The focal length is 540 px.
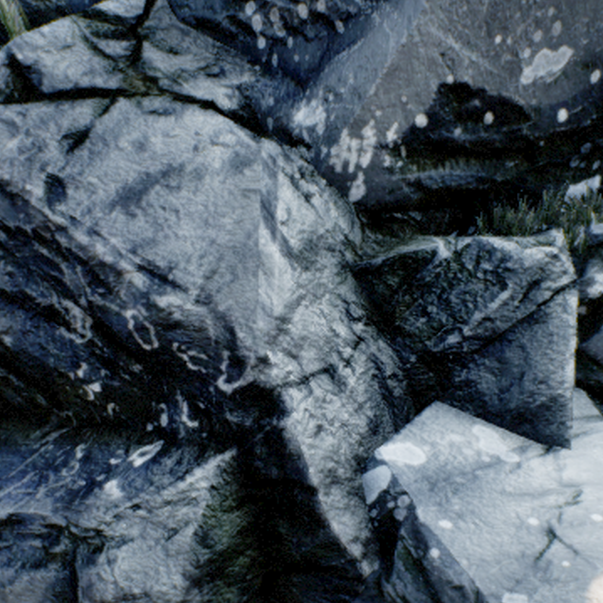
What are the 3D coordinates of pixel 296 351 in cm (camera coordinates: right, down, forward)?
(-3, 40, 396)

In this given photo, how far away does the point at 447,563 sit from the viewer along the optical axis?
353cm

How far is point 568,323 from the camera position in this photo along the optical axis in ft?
14.2

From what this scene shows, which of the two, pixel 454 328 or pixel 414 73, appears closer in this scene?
pixel 414 73

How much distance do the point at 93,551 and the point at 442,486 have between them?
2585 mm

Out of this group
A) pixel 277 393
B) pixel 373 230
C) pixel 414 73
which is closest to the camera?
pixel 277 393

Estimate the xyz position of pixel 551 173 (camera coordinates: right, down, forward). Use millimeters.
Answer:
(2187, -1076, 4824)

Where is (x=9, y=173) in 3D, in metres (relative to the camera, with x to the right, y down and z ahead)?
(-2.14, -0.90, 4.13)

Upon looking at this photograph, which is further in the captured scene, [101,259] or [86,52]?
[86,52]

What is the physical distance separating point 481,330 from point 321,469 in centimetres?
173

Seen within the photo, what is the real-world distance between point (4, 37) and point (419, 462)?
4.95 metres

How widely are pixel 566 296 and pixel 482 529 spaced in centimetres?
197

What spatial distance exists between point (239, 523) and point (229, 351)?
1.38 m

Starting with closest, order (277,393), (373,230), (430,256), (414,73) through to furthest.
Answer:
(277,393)
(414,73)
(430,256)
(373,230)

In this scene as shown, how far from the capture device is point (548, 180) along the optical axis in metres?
4.82

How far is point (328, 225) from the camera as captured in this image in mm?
4400

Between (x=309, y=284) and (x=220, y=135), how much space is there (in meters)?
1.29

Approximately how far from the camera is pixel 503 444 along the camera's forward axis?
14.3ft

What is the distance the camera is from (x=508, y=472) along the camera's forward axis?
4.10 m

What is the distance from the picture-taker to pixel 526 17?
4060 millimetres

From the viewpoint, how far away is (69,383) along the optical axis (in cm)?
451

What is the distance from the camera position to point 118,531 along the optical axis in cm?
369

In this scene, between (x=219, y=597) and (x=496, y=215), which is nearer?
(x=219, y=597)
